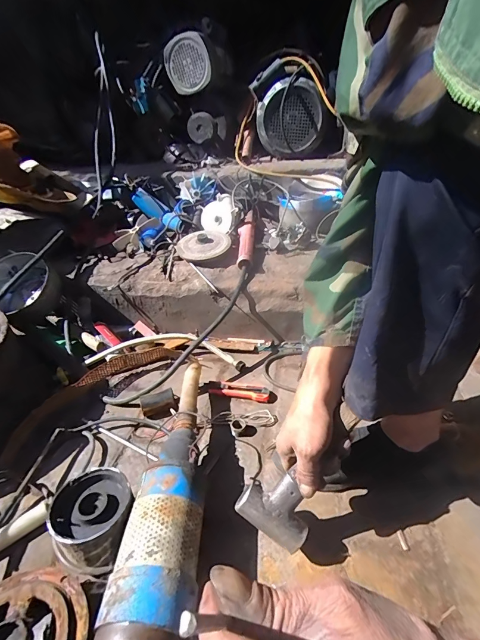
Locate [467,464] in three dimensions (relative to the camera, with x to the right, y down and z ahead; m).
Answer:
(0.365, 0.232, 0.541)

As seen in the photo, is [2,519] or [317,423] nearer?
[317,423]

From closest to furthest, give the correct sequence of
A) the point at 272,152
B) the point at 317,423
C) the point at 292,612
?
the point at 292,612 → the point at 317,423 → the point at 272,152

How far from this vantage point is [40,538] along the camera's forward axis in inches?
19.26

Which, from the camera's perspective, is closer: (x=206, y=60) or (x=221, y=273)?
(x=221, y=273)

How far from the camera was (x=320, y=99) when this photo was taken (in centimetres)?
117.9

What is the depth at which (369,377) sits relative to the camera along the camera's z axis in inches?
14.10

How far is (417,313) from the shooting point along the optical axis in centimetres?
33.8

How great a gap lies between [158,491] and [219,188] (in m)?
1.003

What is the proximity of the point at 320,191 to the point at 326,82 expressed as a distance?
51.3cm

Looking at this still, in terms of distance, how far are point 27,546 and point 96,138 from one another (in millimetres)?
1144

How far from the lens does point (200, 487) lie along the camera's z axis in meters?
0.531

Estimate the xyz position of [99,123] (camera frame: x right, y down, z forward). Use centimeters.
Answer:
(-47.6, -66.3, 113.5)

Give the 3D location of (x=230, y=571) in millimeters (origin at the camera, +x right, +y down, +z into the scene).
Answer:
(-5, 119, 160)

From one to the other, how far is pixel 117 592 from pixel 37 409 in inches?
15.68

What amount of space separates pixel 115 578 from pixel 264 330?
585 mm

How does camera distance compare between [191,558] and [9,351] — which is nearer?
[191,558]

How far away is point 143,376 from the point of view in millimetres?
776

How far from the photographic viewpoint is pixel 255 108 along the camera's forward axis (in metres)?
1.231

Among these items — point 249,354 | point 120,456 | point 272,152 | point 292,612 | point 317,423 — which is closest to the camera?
point 292,612

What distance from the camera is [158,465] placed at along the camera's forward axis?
0.466 metres

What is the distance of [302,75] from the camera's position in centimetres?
115.5

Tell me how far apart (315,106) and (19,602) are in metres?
1.432
